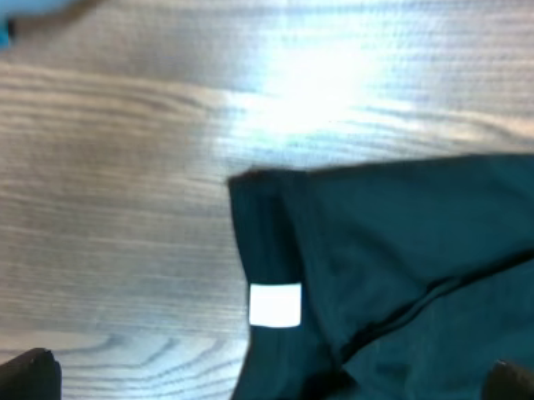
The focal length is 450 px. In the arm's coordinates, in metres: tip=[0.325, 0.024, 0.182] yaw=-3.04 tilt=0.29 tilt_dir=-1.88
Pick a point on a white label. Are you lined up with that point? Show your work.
White label: pixel (274, 298)
Going straight down, the gripper lands at: (237, 213)
Offset right in the picture ≈ 0.023 m
Offset up in the picture ≈ -0.056 m
Picture right, in the arm's axes = (cos(yaw), sin(yaw)) = (cos(-3.04), sin(-3.04)) = (-0.995, -0.101)
Picture up, in the arm's axes = (-sin(yaw), cos(yaw)) = (0.101, -0.995)
Move = offset right × picture right + offset up × picture up = 0.023 × (-0.995, -0.101) + (-0.056) × (0.101, -0.995) = (-0.029, 0.053) m
Goal = tip + move = (0.325, 0.024) + (-0.029, 0.053) = (0.296, 0.077) m
Length of the move = √((-0.029)² + 0.053²) = 0.060 m
Lined up (within 0.02 m)? 0.060 ≥ 0.02, so no
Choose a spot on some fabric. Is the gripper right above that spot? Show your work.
Fabric: pixel (525, 259)
Going straight down, the gripper lands at: (237, 213)
Offset right in the picture ≈ 0.193 m
Offset up in the picture ≈ -0.032 m
Picture right, in the arm's axes = (cos(yaw), sin(yaw)) = (cos(-3.04), sin(-3.04)) = (-0.995, -0.101)
Picture up, in the arm's axes = (-sin(yaw), cos(yaw)) = (0.101, -0.995)
Move = offset right × picture right + offset up × picture up = 0.193 × (-0.995, -0.101) + (-0.032) × (0.101, -0.995) = (-0.195, 0.012) m
Goal = tip + move = (0.325, 0.024) + (-0.195, 0.012) = (0.130, 0.036) m
Length of the move = √((-0.195)² + 0.012²) = 0.195 m
Lined up (within 0.02 m)? 0.195 ≥ 0.02, so no
